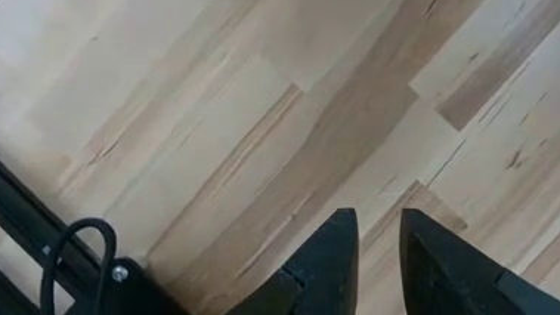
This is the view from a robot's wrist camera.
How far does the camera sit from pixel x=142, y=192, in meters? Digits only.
0.328

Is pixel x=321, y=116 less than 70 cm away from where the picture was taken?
Yes

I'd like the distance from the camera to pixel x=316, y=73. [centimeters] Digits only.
30.5

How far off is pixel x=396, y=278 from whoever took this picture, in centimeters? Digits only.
29.7

